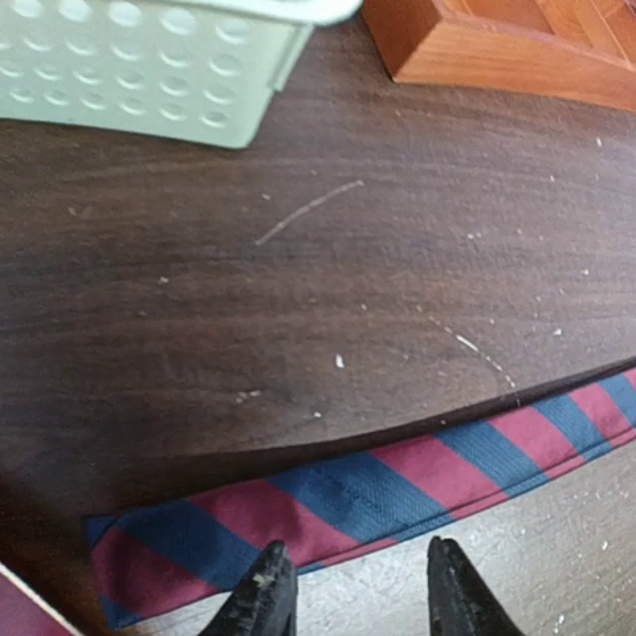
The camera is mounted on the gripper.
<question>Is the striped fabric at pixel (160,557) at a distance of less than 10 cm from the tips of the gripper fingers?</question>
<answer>yes</answer>
